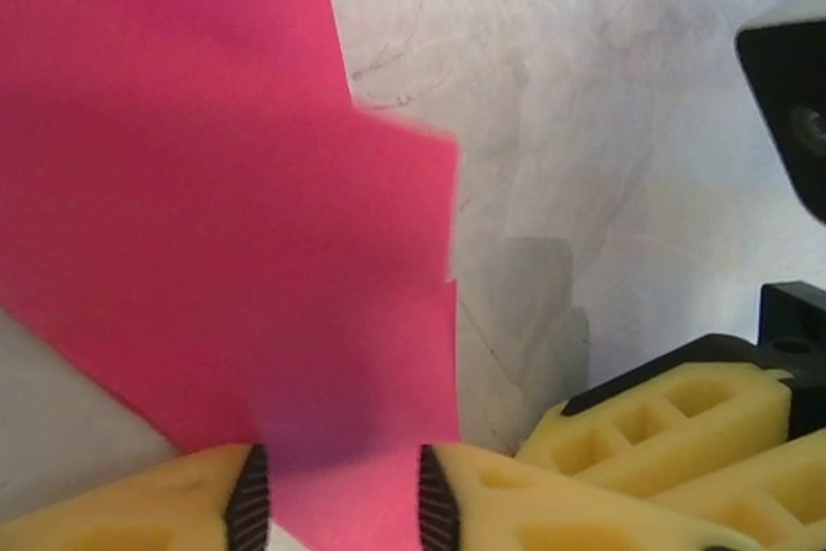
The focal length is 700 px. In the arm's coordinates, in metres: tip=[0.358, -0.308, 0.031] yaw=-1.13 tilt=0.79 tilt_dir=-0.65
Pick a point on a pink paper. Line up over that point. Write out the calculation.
Pink paper: pixel (60, 45)
Going straight down, the gripper lands at: (292, 451)
Gap right in the image ≈ -0.031 m
Gap up in the image ≈ 0.057 m
Image right, in the arm's axes = (cos(yaw), sin(yaw)) = (cos(-1.13), sin(-1.13)) = (0.427, -0.904)
Image up, in the arm's axes = (-sin(yaw), cos(yaw)) = (0.904, 0.427)
Move = gap right × image right + gap up × image up = -0.031 × (0.427, -0.904) + 0.057 × (0.904, 0.427) = (0.038, 0.052) m
New position = tip + move = (0.358, -0.308) + (0.038, 0.052) = (0.396, -0.256) m
Distance to move = √(0.038² + 0.052²) = 0.064 m
Lined up to begin with (within 0.02 m)? 0.064 ≥ 0.02, so no
